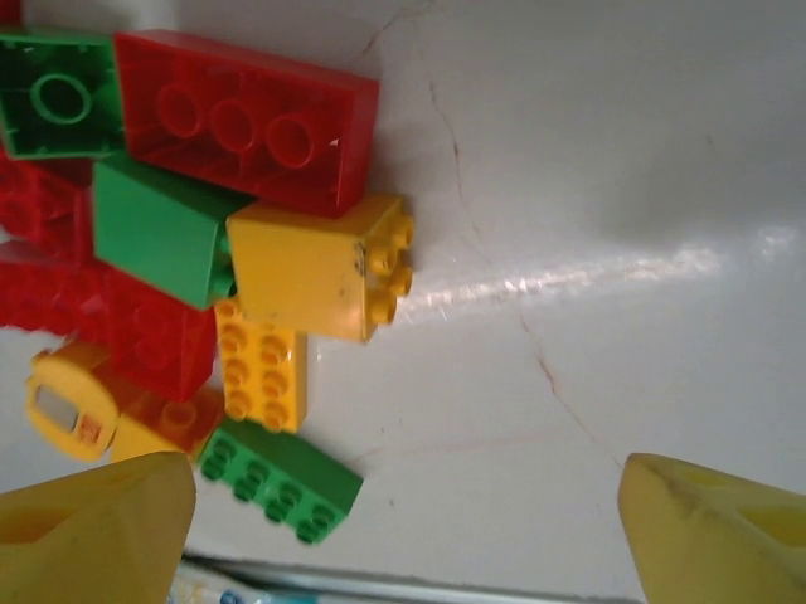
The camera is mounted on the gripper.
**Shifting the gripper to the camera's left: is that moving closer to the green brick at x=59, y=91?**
yes

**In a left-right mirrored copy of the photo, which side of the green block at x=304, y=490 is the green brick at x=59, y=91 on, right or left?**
right

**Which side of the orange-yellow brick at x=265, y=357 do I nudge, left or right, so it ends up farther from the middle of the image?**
right

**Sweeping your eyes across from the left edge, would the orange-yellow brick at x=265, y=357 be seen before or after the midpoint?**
before

